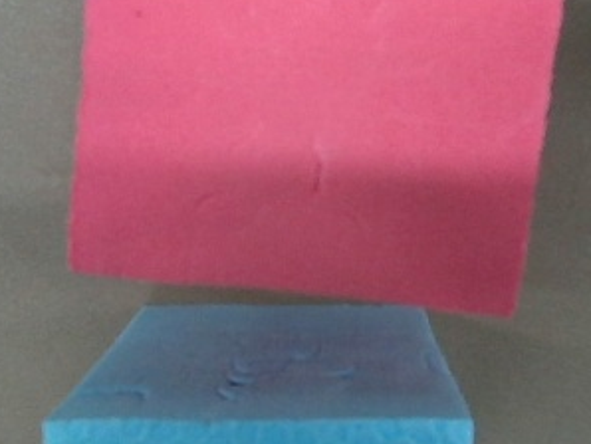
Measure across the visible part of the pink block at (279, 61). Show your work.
True size: about 6.0 cm
Edge pixels: (87, 40), (548, 92)
Size in the image = sqrt((548 - 87)^2 + (92 - 40)^2) = 464 px
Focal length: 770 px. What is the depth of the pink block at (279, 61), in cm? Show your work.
Distance from the camera = focal length * true size / size in the image = 770 * 6.0 / 464 = 10.0 cm
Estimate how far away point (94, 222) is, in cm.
10.2
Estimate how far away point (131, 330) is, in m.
0.148
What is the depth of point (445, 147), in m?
0.101
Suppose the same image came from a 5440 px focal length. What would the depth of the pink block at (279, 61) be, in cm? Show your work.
Distance from the camera = focal length * true size / size in the image = 5440 * 6.0 / 464 = 70.3 cm
